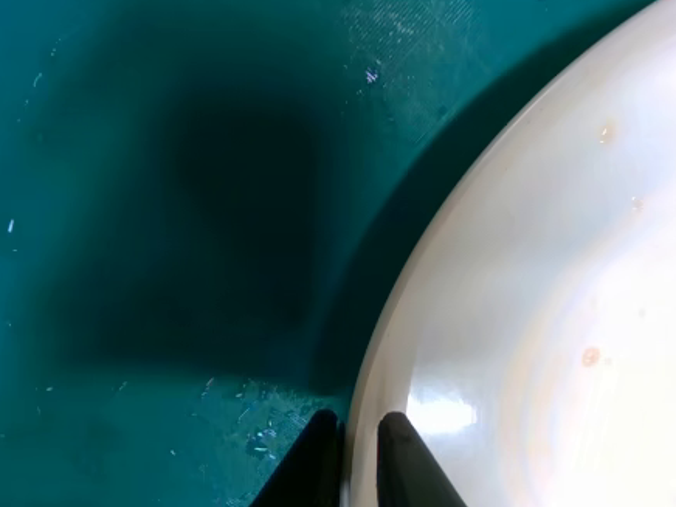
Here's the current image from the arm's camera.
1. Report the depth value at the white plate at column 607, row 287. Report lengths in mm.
Approximately 99mm.
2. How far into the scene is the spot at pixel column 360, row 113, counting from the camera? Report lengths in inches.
3.6in.
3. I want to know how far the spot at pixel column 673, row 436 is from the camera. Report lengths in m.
I'd say 0.111m.
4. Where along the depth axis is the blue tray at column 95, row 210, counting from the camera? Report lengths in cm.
9.3cm from the camera.
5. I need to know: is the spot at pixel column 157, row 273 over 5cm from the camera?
yes
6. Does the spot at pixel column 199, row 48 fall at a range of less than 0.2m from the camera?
yes
